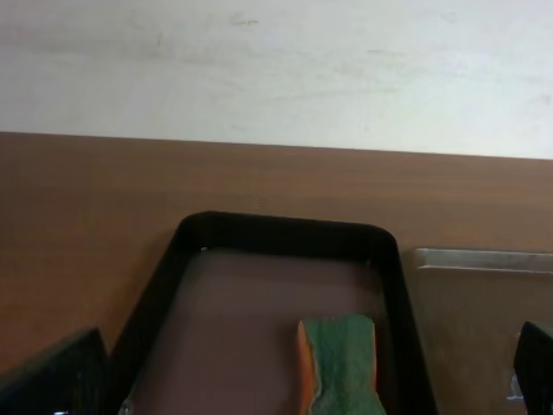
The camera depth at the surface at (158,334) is 30.9 cm.
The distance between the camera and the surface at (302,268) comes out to 37.8 cm.
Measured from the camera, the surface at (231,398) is 26.7 cm away.
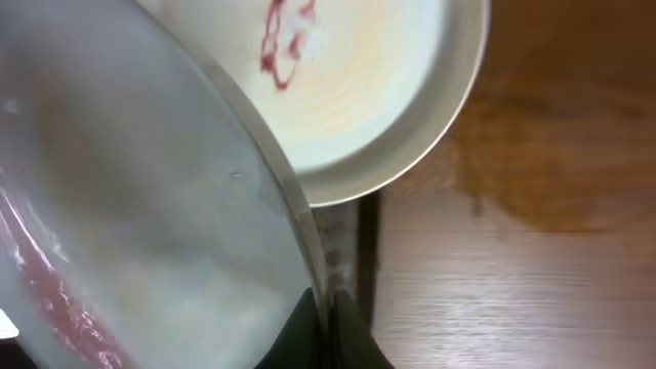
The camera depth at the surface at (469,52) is 16.1 cm.
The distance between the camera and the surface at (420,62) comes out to 17.8 cm.
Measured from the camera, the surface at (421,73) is 17.8 cm away.
